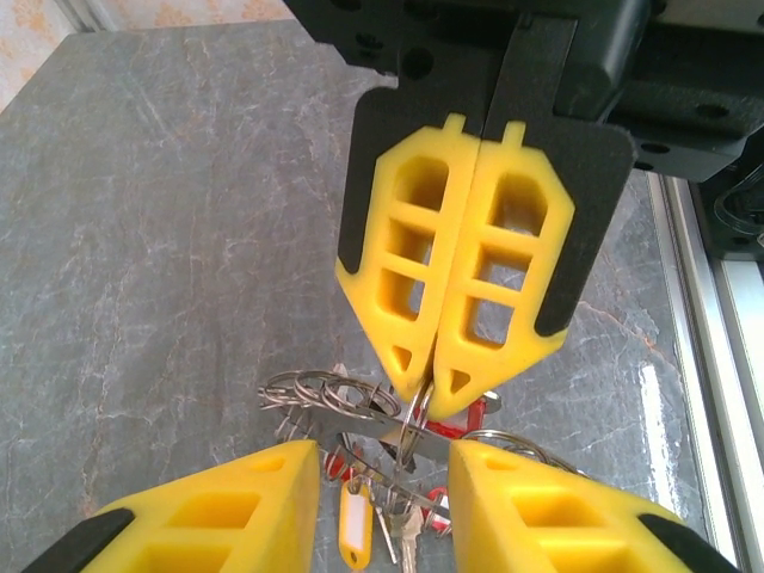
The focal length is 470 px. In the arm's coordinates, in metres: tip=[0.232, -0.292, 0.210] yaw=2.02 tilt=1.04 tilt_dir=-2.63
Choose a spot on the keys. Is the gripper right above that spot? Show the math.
Keys: pixel (406, 543)
Where the gripper would land: (431, 546)
Offset right in the image ≈ -0.013 m
Offset up in the image ≈ 0.001 m
Image right, in the arm's axes = (cos(yaw), sin(yaw)) = (cos(2.02), sin(2.02)) = (-0.434, 0.901)
Image up, in the arm's axes = (-sin(yaw), cos(yaw)) = (-0.901, -0.434)
Move = offset right × image right + offset up × image up = -0.013 × (-0.434, 0.901) + 0.001 × (-0.901, -0.434) = (0.005, -0.012) m
Goal = tip + move = (0.232, -0.292) + (0.005, -0.012) = (0.237, -0.304) m
Length of the move = √(0.005² + (-0.012)²) = 0.013 m
Lined up (within 0.02 m)? 0.013 < 0.02, so yes
